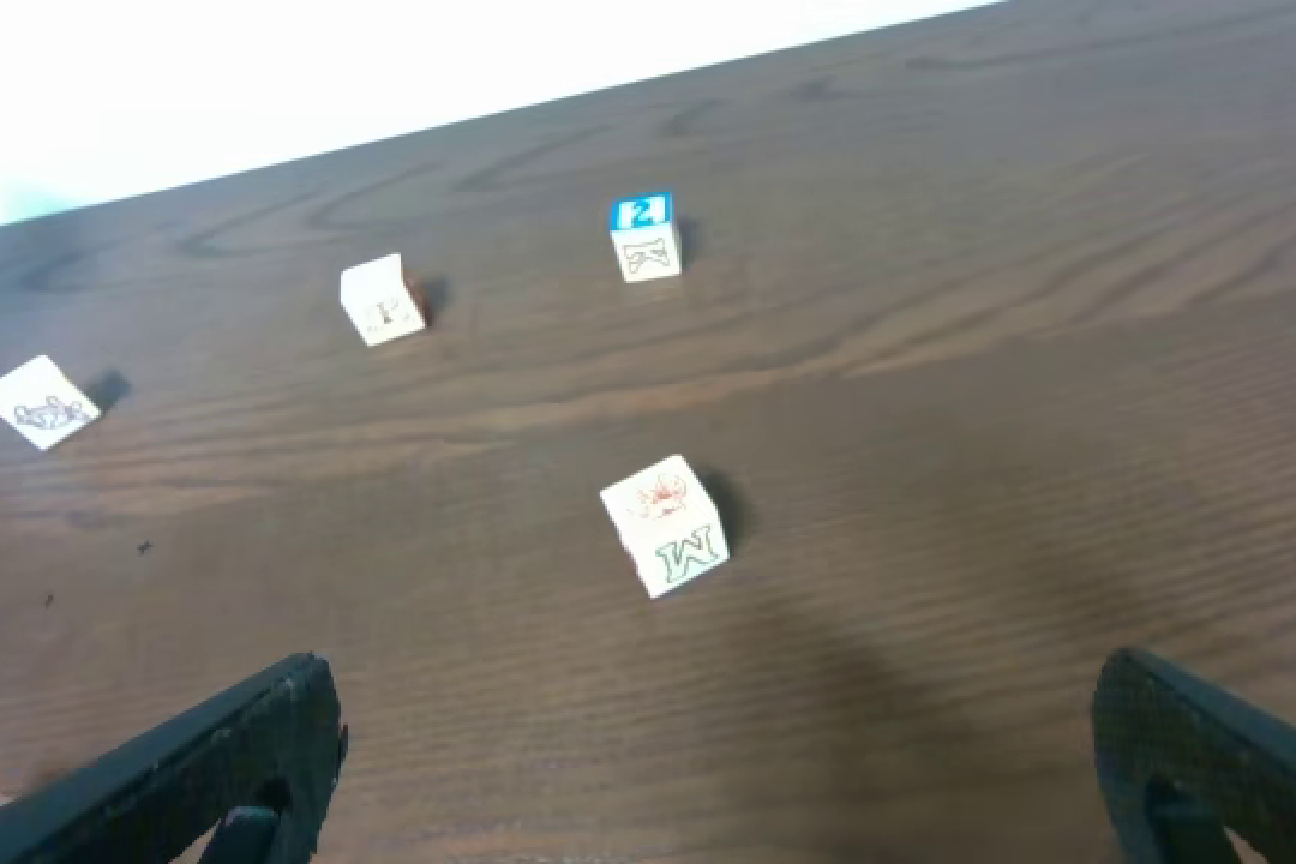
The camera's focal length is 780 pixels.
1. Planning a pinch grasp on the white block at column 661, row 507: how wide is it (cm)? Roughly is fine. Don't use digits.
Three centimetres.
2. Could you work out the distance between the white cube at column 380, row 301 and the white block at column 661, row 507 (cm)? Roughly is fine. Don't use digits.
Twenty-one centimetres.
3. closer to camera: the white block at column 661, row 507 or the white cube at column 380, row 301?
The white block.
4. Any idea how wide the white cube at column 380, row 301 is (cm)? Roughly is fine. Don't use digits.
Three centimetres.
